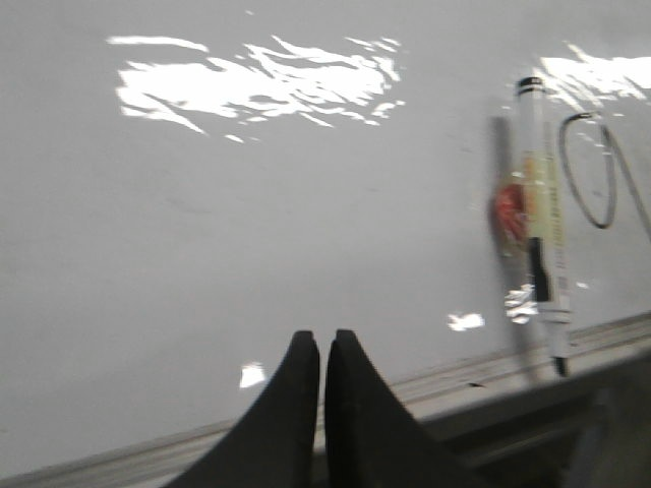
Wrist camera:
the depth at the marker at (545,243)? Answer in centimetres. 22.3
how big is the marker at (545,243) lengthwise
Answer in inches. 5.4
